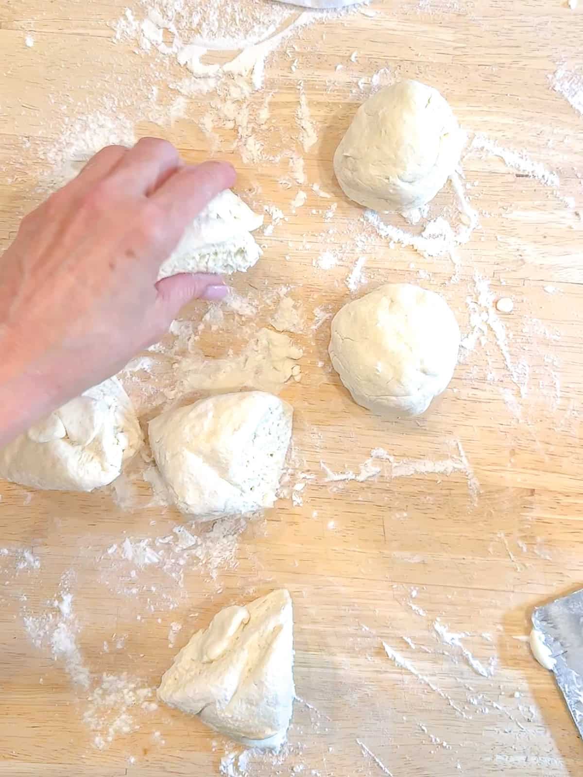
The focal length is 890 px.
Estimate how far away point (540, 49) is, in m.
0.568
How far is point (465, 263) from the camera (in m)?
0.575
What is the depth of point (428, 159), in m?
0.540
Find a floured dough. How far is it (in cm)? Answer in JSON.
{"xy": [239, 673], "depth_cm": 54.3}
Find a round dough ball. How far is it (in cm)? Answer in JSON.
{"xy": [222, 453], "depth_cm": 54.2}
